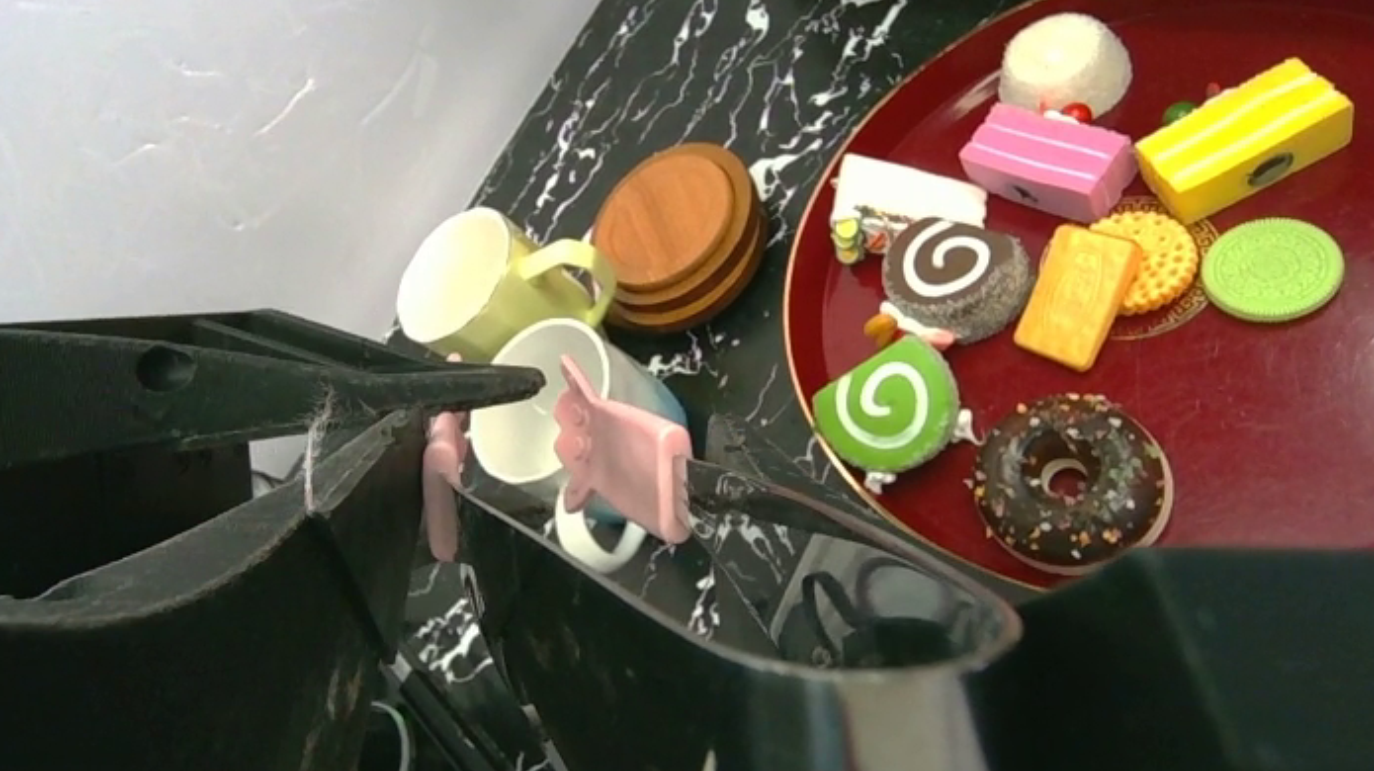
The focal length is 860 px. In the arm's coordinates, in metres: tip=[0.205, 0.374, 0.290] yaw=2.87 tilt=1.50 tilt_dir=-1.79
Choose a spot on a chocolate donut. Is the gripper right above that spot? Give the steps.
Chocolate donut: at (1074, 433)
Going straight down, the gripper lands at: (610, 465)
Gap right in the picture ≈ 0.059 m
Gap up in the picture ≈ 0.081 m
Picture right, in the arm's axes = (cos(yaw), sin(yaw)) = (cos(2.87), sin(2.87)) = (-0.963, 0.268)
Picture up, in the arm's axes = (-sin(yaw), cos(yaw)) = (-0.268, -0.963)
Move = gap right × picture right + gap up × picture up = 0.059 × (-0.963, 0.268) + 0.081 × (-0.268, -0.963) = (-0.079, -0.062) m
Target = tip + move = (0.205, 0.374) + (-0.079, -0.062) = (0.126, 0.312) m
Distance to move = √((-0.079)² + (-0.062)²) = 0.100 m
Lined up (within 0.02 m)? 0.100 ≥ 0.02, so no
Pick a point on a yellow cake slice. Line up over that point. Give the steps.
Yellow cake slice: at (1272, 127)
Going straight down, the gripper lands at: (610, 465)
Gap right in the picture ≈ 0.163 m
Gap up in the picture ≈ 0.183 m
Picture right, in the arm's axes = (cos(yaw), sin(yaw)) = (cos(2.87), sin(2.87)) = (-0.963, 0.268)
Picture up, in the arm's axes = (-sin(yaw), cos(yaw)) = (-0.268, -0.963)
Move = gap right × picture right + gap up × picture up = 0.163 × (-0.963, 0.268) + 0.183 × (-0.268, -0.963) = (-0.206, -0.133) m
Target = tip + move = (0.205, 0.374) + (-0.206, -0.133) = (-0.001, 0.241) m
Distance to move = √((-0.206)² + (-0.133)²) = 0.245 m
Lined up before moving (within 0.02 m)? 0.245 ≥ 0.02, so no
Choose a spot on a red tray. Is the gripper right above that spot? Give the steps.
Red tray: at (1288, 410)
Going straight down, the gripper lands at: (610, 465)
Gap right in the picture ≈ 0.127 m
Gap up in the picture ≈ 0.082 m
Picture right, in the arm's axes = (cos(yaw), sin(yaw)) = (cos(2.87), sin(2.87)) = (-0.963, 0.268)
Picture up, in the arm's axes = (-sin(yaw), cos(yaw)) = (-0.268, -0.963)
Move = gap right × picture right + gap up × picture up = 0.127 × (-0.963, 0.268) + 0.082 × (-0.268, -0.963) = (-0.144, -0.045) m
Target = tip + move = (0.205, 0.374) + (-0.144, -0.045) = (0.061, 0.329) m
Distance to move = √((-0.144)² + (-0.045)²) = 0.151 m
Lined up (within 0.02 m)? 0.151 ≥ 0.02, so no
